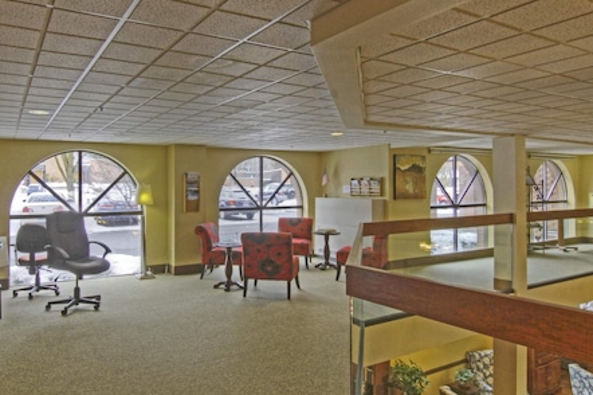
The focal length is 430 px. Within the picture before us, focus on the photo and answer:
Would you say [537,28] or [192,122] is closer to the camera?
[537,28]

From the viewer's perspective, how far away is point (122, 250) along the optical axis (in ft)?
27.2

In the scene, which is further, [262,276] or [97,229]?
[97,229]

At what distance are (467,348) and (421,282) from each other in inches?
270

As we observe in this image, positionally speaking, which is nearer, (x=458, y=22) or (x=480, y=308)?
(x=480, y=308)

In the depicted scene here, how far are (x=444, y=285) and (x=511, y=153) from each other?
572 cm

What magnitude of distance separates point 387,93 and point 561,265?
17.0 ft

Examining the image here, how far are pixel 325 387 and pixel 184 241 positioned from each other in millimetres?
5173

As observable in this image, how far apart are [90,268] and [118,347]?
1543 mm

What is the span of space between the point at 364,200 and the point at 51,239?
18.1 feet

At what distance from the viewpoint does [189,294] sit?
6511 millimetres

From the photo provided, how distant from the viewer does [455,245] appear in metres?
7.31

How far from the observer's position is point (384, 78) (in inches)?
126

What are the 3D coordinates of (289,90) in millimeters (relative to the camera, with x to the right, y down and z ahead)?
(-69, -898, 3596)

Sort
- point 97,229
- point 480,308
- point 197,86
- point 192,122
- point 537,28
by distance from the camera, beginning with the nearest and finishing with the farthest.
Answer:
point 480,308 < point 537,28 < point 197,86 < point 192,122 < point 97,229

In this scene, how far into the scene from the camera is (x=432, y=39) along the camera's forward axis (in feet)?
7.81

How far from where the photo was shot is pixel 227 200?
30.9ft

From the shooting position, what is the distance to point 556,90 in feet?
12.0

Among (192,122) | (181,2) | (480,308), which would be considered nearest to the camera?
(480,308)

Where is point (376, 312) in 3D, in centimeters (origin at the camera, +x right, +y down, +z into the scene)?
(35, 52, 197)

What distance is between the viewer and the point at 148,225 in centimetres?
817

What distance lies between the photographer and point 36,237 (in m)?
6.37

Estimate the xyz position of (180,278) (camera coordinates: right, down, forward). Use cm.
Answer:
(-211, 147, 768)
